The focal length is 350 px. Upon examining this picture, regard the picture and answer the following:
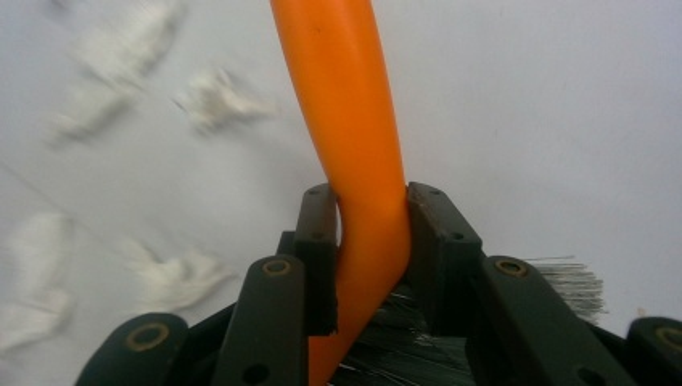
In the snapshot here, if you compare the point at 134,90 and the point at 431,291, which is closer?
the point at 431,291

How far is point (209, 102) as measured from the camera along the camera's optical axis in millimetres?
201

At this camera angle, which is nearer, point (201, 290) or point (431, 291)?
point (431, 291)

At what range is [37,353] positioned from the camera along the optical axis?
176 millimetres

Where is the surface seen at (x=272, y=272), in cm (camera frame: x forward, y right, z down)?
(7.0, -1.4, 1.6)

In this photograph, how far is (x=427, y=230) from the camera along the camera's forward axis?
0.085m

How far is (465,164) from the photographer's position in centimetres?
17.9

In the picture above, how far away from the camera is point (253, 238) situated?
0.180m

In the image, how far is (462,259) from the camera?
75 mm

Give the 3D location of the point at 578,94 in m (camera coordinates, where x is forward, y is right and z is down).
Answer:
(0.183, 0.126, -0.052)

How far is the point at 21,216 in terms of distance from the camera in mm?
195

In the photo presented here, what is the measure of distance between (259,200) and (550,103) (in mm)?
162

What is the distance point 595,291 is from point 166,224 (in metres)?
0.215

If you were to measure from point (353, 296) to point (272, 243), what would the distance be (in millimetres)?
84

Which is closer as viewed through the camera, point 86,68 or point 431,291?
point 431,291

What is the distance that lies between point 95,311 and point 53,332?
0.023 metres

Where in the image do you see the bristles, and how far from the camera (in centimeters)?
(562, 282), 16.2 centimeters

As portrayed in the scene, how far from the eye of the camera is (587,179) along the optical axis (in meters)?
0.172
